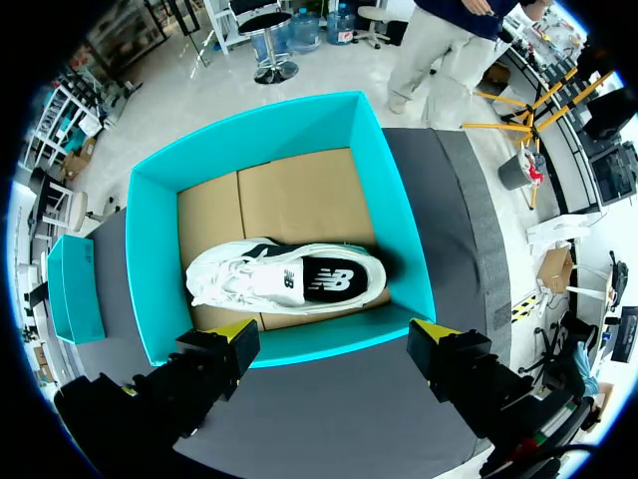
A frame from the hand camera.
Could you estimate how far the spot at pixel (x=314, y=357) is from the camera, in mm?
Around 184 millimeters.
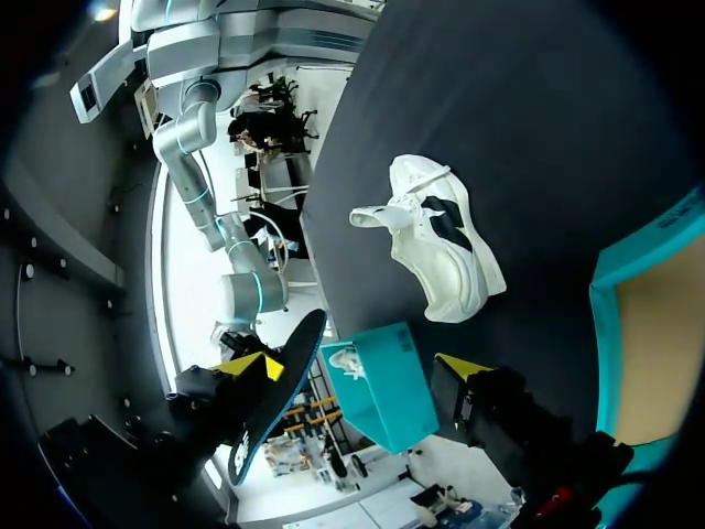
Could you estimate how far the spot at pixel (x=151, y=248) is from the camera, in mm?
Around 2394 millimeters.
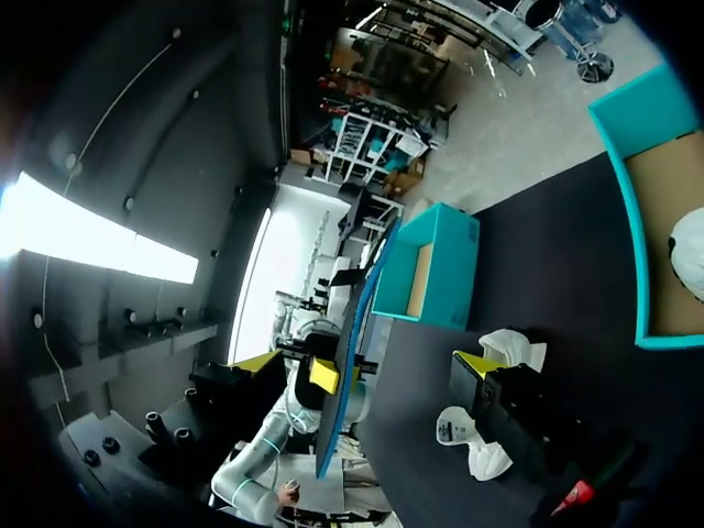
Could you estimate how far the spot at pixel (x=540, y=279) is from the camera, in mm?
Around 348 millimeters.
